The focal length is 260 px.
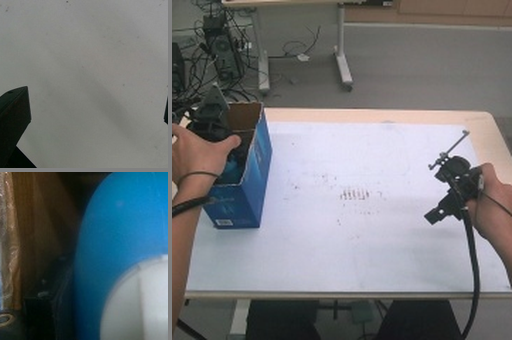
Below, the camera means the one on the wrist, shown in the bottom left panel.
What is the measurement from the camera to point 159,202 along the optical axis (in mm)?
73

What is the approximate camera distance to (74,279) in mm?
86

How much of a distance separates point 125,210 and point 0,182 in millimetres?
41

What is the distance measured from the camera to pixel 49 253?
107mm

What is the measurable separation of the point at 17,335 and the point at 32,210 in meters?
0.06

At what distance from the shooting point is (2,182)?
0.282 ft

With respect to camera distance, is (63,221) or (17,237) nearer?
(17,237)

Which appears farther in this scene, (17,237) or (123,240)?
(17,237)

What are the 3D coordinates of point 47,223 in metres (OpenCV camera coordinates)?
(-0.015, -0.013, 0.111)

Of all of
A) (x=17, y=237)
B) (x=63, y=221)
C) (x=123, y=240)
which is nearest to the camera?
(x=123, y=240)

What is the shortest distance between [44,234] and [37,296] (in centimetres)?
3.4

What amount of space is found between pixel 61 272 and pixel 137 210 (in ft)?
0.10

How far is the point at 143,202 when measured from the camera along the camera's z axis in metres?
0.07

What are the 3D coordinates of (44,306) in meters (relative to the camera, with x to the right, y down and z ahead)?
(-0.010, 0.013, 0.070)

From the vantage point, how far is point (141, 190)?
77 mm

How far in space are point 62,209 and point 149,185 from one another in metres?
0.08

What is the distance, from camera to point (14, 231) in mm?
90

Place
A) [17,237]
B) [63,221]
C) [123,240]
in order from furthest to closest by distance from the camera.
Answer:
1. [63,221]
2. [17,237]
3. [123,240]

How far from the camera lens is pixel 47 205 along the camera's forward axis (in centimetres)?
12.6

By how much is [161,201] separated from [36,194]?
58mm

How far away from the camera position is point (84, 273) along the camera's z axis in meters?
0.08

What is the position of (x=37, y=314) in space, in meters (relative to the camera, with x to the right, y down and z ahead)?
(-0.012, 0.015, 0.071)
